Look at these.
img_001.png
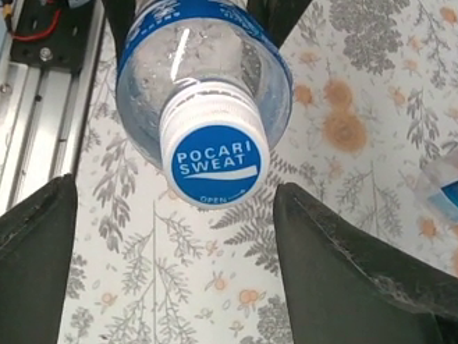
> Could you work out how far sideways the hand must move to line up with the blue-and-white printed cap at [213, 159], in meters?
right: 0.011
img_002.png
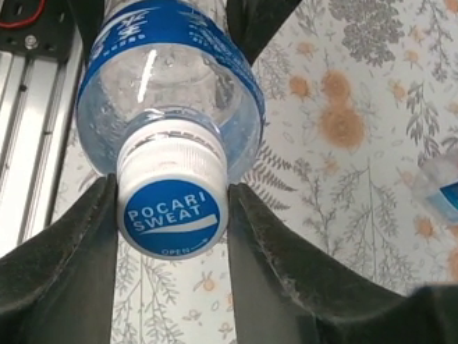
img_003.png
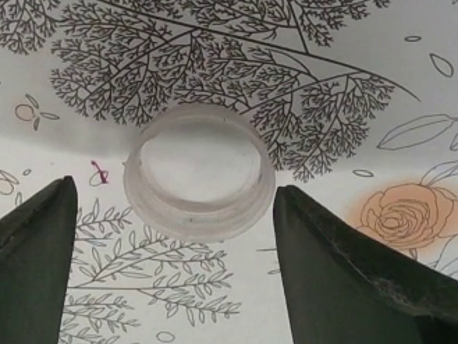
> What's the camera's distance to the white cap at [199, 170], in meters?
0.162
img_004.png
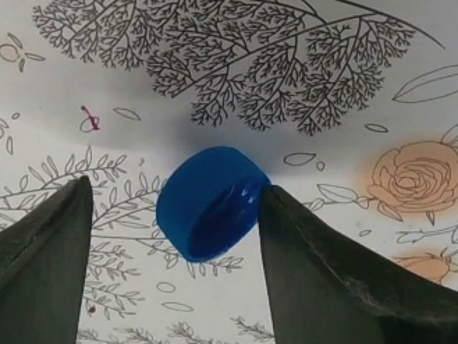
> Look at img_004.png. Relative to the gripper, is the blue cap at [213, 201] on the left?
No.
